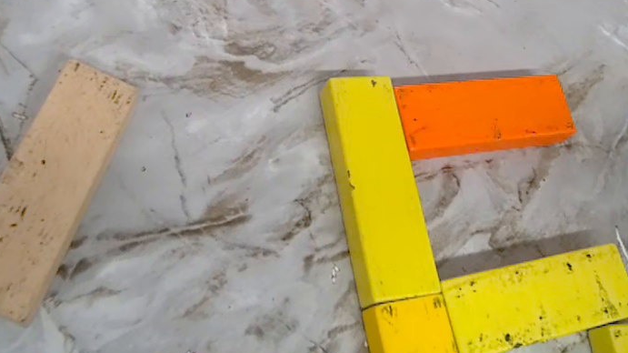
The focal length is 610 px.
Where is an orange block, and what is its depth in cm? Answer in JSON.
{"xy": [509, 113], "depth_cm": 28.1}
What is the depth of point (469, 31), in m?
0.311
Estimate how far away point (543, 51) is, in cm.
31.9
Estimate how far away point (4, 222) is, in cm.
20.5
